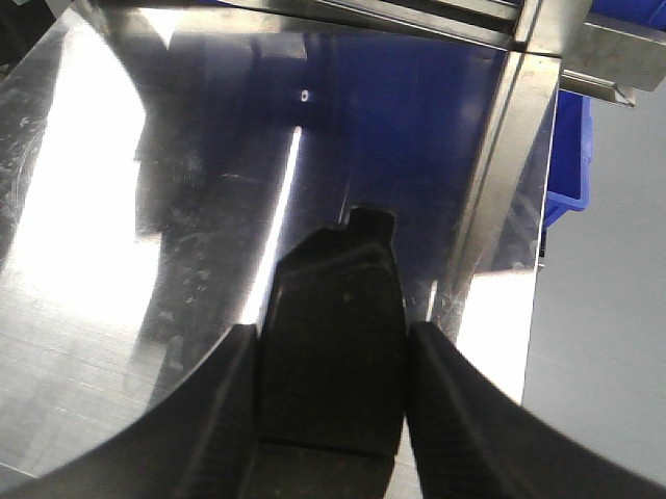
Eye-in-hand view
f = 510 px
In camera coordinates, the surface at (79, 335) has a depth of 391 millimeters.
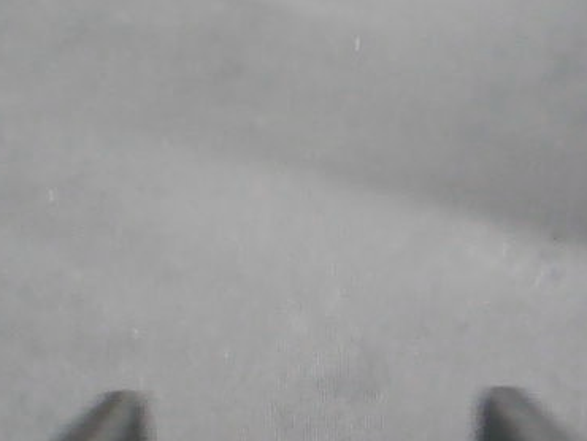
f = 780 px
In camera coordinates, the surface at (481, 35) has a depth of 986 millimeters.
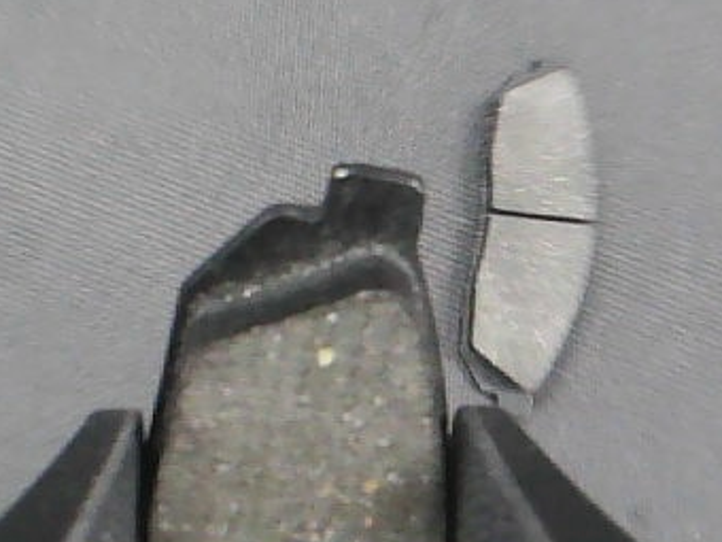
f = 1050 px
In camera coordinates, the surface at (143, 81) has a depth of 344 millimeters.
